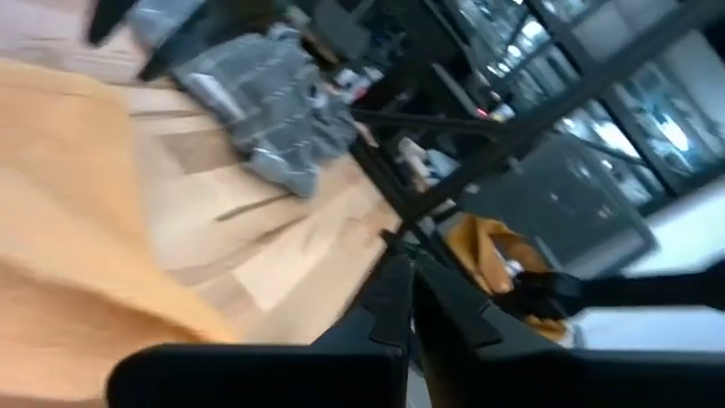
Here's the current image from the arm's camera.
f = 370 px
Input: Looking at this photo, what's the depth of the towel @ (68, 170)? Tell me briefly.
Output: 229 mm from the camera.
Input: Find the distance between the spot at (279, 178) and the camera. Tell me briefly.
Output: Looks like 402 mm.
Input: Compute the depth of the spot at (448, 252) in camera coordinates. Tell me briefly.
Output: Approximately 699 mm.
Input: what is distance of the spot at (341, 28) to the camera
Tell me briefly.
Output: 225 mm or so.
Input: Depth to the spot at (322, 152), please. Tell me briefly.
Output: Around 558 mm.
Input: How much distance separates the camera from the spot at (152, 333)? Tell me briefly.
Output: Its depth is about 219 mm.
